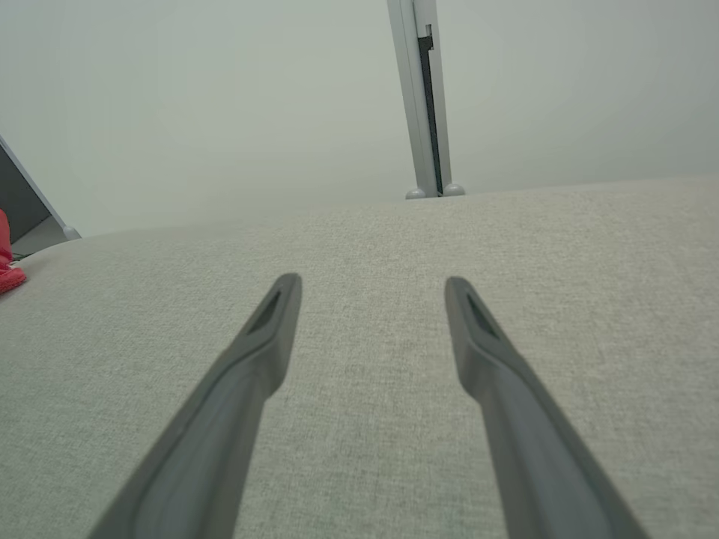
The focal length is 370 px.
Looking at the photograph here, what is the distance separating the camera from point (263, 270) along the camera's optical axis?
1.069 ft

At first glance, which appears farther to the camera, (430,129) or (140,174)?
(140,174)

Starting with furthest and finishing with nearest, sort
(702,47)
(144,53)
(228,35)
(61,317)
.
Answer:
(144,53), (228,35), (702,47), (61,317)

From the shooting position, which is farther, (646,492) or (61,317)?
(61,317)

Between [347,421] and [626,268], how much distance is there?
0.200 m

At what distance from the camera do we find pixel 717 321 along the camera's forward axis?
180 millimetres

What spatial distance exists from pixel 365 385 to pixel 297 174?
1.951 feet

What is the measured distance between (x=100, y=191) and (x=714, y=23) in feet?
3.926

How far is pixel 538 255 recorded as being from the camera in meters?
0.257

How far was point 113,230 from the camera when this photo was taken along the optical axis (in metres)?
0.981

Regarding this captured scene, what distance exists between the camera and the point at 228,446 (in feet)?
0.207

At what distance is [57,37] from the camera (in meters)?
0.680

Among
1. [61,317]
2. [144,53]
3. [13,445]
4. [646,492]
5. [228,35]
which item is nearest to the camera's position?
[646,492]

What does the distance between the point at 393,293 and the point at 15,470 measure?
25.6 centimetres

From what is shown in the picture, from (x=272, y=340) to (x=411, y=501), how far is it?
116mm

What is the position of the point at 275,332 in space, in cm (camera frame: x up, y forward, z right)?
(-1.4, 8.4, -1.9)

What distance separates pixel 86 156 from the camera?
84.4 centimetres

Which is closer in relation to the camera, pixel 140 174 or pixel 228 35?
pixel 228 35

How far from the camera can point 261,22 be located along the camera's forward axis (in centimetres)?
57.4

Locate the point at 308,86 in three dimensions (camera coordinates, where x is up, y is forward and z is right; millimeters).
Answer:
(310, 616, -86)

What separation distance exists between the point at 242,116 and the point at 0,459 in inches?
23.94

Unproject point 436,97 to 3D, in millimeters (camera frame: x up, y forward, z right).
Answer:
(279, 581, 124)

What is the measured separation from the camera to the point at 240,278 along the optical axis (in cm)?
32.4
